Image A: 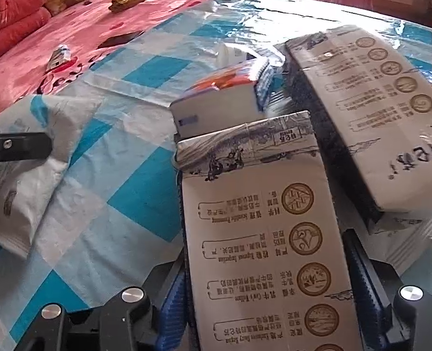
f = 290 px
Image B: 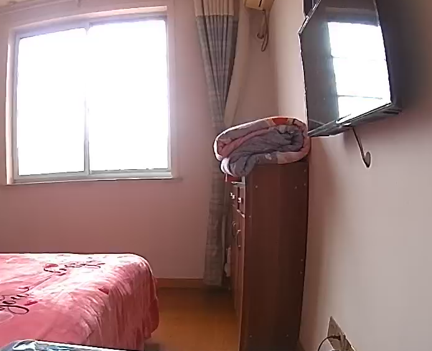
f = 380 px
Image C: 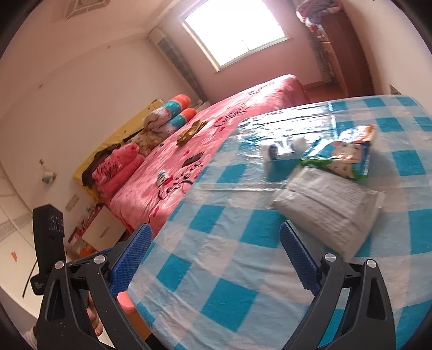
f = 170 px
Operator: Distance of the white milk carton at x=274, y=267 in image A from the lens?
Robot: roughly 91 mm
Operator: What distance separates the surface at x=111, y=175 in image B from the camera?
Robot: roughly 2935 mm
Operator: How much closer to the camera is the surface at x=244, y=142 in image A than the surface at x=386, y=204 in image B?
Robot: 842 mm
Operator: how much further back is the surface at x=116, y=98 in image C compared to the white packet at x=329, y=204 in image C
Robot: roughly 1892 mm
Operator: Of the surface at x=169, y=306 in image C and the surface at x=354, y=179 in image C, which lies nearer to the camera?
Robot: the surface at x=354, y=179 in image C
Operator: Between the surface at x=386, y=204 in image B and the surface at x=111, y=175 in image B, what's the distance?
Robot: roughly 2354 mm
